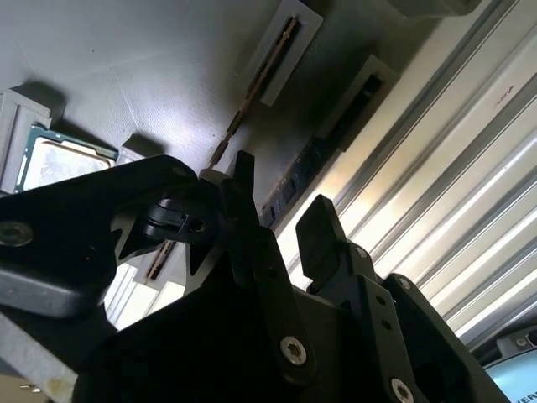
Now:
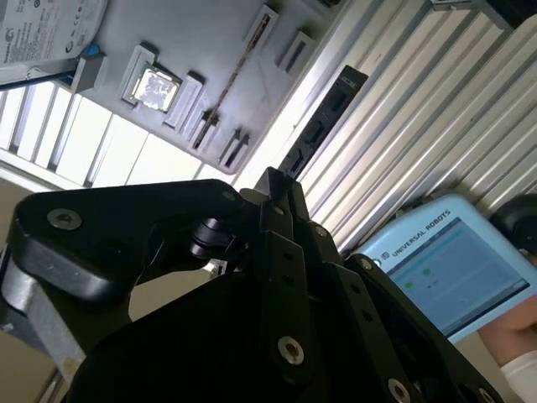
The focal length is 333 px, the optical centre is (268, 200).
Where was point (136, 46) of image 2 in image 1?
[5, 94]
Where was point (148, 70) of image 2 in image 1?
[40, 141]
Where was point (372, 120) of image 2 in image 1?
[481, 206]
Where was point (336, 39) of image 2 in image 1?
[432, 65]
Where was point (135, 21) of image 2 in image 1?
[0, 36]
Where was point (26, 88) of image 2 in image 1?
out of view
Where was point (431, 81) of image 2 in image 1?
out of view
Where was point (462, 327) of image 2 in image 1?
out of view
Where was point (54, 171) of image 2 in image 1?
out of view
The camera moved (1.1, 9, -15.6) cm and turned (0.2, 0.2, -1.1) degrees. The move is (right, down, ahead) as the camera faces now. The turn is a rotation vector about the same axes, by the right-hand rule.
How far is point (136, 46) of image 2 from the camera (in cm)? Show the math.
In image 1: (5, 94)
Lens distortion: small
Without the rotation = (5, 94) rotated by (-0.2, -0.2, 1.1) degrees = (5, 90)
Parallax in x = 5 - 136 = -131 px
Pixels from centre = 5 - 268 = -263 px
Depth = (focal length * move right - pixels from centre * move ahead) / parallax = (333 * 1.1 - (-263) * (-15.6)) / (-131) = (366.3 - 4102.8) / (-131) = -3736.5 / (-131) = 28.5 cm
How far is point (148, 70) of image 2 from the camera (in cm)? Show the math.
In image 1: (40, 141)
Lens distortion: small
Without the rotation = (40, 141) rotated by (-0.2, -0.2, 1.1) degrees = (40, 138)
Parallax in x = 40 - 148 = -108 px
Pixels from centre = 40 - 268 = -228 px
Depth = (focal length * move right - pixels from centre * move ahead) / parallax = (333 * 1.1 - (-228) * (-15.6)) / (-108) = (366.3 - 3556.8) / (-108) = -3190.5 / (-108) = 29.5 cm
